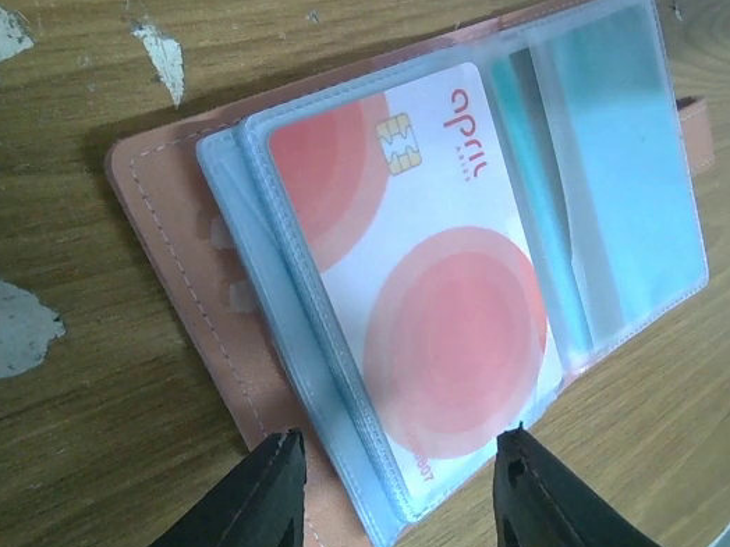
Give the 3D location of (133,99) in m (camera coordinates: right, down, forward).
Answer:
(-0.042, -0.031, 0.100)

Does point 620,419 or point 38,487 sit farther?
point 620,419

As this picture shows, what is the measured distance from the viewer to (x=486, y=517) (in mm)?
150

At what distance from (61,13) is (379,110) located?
0.057m

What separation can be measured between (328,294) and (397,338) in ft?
0.063

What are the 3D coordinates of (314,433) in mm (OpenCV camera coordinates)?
(-11, 34, 116)

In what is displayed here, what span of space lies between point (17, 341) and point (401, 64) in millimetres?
88

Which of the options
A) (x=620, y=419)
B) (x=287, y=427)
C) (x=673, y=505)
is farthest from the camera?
(x=673, y=505)

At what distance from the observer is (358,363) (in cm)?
11.2

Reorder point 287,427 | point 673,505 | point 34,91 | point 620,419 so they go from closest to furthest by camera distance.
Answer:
point 34,91 < point 287,427 < point 620,419 < point 673,505

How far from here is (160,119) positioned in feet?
0.337

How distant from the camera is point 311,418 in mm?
109

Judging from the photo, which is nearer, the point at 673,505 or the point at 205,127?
the point at 205,127

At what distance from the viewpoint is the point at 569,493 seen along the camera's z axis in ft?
0.217

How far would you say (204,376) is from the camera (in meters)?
0.109

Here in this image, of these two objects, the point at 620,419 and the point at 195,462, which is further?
the point at 620,419

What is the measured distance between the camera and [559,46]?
13.8cm

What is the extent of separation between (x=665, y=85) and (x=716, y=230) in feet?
0.256

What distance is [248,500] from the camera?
0.069 metres

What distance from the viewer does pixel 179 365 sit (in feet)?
0.351

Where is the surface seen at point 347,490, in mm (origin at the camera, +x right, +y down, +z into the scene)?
(-4, 45, 114)

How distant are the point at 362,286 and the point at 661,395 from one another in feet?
0.455

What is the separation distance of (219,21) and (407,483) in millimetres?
103
